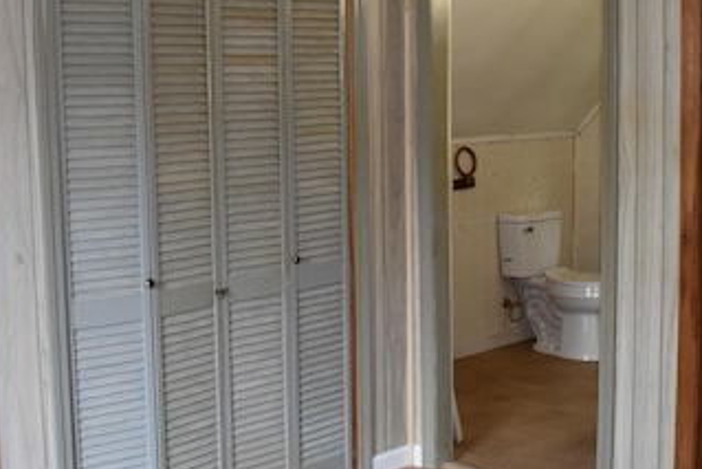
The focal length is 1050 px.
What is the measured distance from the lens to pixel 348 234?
12.7ft

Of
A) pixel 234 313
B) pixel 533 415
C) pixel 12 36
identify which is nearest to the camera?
pixel 12 36

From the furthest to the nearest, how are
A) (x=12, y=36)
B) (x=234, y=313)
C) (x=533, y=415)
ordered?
(x=533, y=415) → (x=234, y=313) → (x=12, y=36)

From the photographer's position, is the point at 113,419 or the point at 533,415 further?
the point at 533,415

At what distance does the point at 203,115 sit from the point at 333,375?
43.4 inches

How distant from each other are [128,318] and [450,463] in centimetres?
154

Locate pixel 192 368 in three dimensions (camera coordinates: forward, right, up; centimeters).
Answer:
(344, -52, -44)

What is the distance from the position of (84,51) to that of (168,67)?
28cm

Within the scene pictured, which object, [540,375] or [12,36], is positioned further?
[540,375]

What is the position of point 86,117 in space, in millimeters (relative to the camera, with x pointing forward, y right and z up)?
(3118, -787, 348)

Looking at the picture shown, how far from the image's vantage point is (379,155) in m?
3.93

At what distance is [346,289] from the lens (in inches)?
152

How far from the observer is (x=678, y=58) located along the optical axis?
10.7 feet

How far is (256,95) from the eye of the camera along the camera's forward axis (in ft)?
11.5

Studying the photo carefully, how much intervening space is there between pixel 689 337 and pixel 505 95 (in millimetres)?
2315

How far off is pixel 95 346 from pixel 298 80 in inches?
44.9

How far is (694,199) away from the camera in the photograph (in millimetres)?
3263

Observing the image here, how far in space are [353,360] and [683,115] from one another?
1.48 meters

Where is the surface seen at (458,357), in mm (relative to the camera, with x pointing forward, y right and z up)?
(5647, 574, -655)

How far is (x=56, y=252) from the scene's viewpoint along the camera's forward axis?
308cm

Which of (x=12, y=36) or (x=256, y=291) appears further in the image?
(x=256, y=291)

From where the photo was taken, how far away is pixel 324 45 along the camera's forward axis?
3703 mm

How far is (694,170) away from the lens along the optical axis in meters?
3.25
